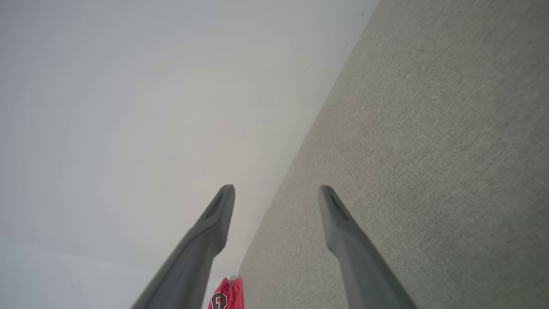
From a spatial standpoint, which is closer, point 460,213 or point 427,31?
point 460,213

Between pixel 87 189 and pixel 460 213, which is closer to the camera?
pixel 460 213

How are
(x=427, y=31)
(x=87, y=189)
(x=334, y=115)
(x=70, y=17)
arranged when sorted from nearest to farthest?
(x=427, y=31), (x=334, y=115), (x=70, y=17), (x=87, y=189)

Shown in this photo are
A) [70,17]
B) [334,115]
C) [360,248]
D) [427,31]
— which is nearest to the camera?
[360,248]

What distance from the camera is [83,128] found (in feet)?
1.902

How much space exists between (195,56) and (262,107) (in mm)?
200

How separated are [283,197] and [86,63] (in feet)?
1.861

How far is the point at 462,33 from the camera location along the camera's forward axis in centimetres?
15.0

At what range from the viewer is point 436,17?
0.179 m

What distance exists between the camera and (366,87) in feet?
0.821

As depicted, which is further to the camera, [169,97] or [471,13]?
[169,97]

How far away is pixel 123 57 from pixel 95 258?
0.865m

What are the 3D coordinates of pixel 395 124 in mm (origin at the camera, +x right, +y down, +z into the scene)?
(107, -26, 188)

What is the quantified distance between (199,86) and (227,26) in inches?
6.12

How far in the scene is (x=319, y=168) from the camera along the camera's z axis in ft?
0.977

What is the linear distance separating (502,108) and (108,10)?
65.5 centimetres

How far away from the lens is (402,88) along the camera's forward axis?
19.2cm

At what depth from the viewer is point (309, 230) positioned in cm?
27.1

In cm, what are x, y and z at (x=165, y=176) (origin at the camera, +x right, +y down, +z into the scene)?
(-34.6, 7.3, 67.3)

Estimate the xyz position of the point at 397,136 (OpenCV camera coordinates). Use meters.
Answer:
(0.105, -0.015, 0.181)

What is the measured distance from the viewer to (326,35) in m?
0.491

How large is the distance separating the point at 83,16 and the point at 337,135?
601 millimetres

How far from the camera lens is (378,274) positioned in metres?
0.062
